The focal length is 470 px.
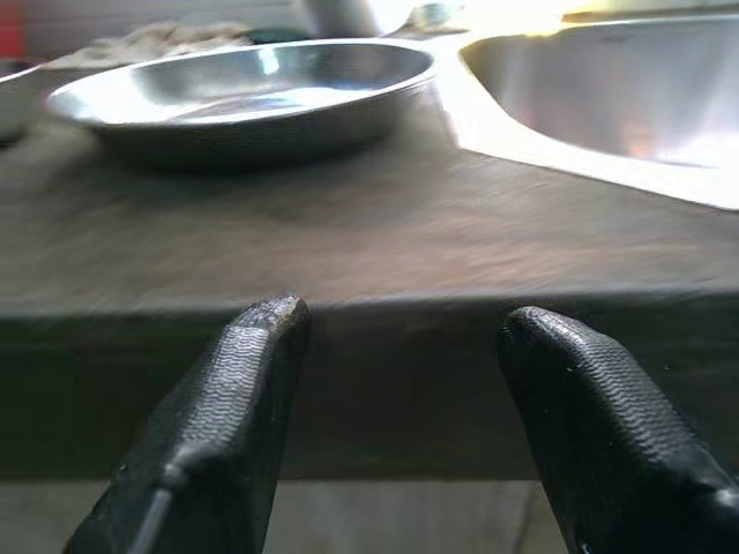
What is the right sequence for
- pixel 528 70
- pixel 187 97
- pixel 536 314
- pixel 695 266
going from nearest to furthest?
pixel 536 314 < pixel 695 266 < pixel 187 97 < pixel 528 70

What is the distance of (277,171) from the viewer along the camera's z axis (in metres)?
0.188

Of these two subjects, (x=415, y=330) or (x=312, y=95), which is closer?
(x=415, y=330)

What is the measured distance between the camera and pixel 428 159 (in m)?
0.194

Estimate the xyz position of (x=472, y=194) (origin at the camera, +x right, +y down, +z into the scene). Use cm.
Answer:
(3.4, -2.9, 16.1)

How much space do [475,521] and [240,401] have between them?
8.05 inches

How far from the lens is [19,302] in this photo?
0.124 meters

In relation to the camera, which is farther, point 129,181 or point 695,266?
point 129,181

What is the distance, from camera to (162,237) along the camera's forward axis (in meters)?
0.149

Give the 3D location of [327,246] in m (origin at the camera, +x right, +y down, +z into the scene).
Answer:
(-0.013, -0.009, 0.136)

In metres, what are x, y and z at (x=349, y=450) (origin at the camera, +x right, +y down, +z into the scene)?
(-0.007, 0.052, 0.143)

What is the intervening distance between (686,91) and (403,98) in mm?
540

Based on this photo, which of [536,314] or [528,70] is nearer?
[536,314]

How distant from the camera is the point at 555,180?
16.7cm

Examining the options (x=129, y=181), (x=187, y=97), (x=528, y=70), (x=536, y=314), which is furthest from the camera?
(x=528, y=70)

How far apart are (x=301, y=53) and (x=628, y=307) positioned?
25.2 centimetres

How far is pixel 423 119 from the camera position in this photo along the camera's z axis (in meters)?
0.243

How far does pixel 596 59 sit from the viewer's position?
558 millimetres

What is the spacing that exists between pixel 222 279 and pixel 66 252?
59mm

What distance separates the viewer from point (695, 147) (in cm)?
58.6

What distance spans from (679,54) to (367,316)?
0.624 m

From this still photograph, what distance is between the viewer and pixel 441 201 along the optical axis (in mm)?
158

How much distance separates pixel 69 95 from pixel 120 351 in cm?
16.1
